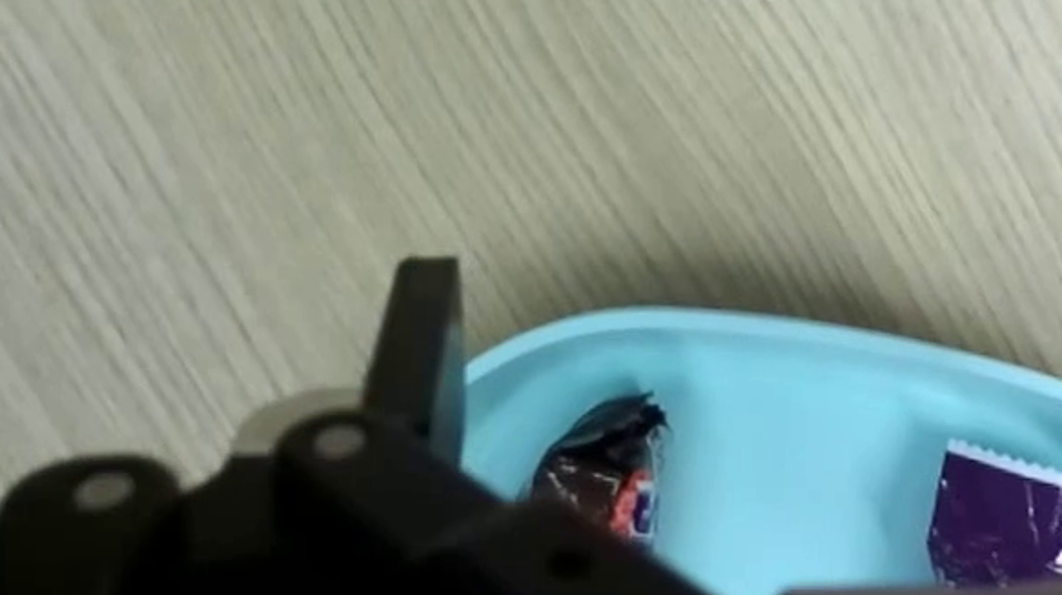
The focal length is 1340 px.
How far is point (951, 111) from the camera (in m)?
0.278
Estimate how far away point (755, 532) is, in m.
0.292
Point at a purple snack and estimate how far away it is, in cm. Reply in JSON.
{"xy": [1033, 517], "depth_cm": 27.4}
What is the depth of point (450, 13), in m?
0.279
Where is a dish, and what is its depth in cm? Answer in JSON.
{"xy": [806, 424], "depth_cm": 28.8}
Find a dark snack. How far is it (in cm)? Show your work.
Position in the image: (605, 468)
Edges: (545, 452), (655, 469)
Size in the image = √((655 - 545)² + (469 - 452)²) = 111 px
Actual size ≈ 2.3 cm
Depth = focal length × actual size / size in the image = 1340 × 2.3 / 111 = 27.8 cm
